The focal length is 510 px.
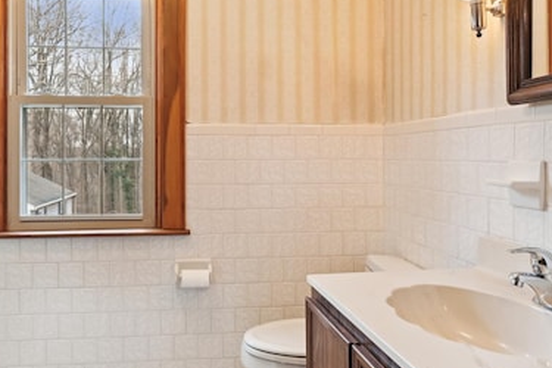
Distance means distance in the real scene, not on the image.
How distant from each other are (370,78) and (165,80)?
953 millimetres

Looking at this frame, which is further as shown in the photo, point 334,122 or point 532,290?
point 334,122

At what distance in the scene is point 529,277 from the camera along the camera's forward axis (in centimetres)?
121

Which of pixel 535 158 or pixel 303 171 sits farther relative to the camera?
pixel 303 171

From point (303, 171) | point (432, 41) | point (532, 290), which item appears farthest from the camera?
point (303, 171)

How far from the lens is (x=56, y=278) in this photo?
216 cm

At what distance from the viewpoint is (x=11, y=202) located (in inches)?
85.6

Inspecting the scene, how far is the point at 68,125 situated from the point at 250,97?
0.85 m

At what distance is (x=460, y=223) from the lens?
181cm

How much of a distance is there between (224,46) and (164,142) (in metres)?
0.51

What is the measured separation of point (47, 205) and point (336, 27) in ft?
5.13

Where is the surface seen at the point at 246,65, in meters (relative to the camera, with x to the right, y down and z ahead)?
(-0.14, -0.54, 2.31)

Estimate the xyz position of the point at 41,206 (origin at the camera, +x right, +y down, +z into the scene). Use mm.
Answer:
(-1072, 104, 2221)

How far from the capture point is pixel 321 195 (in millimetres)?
2403

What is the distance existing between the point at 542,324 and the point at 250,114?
1.47 metres

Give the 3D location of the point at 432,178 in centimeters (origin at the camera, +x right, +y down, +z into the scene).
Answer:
(58, -2, 199)

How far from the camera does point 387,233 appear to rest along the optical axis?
2.41m

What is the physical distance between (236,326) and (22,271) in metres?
0.99

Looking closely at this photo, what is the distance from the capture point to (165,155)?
2.26m

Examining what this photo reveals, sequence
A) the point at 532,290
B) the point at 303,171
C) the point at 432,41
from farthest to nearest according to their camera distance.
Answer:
the point at 303,171 → the point at 432,41 → the point at 532,290

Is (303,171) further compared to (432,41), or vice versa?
(303,171)

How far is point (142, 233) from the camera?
222cm

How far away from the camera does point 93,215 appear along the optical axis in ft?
7.44
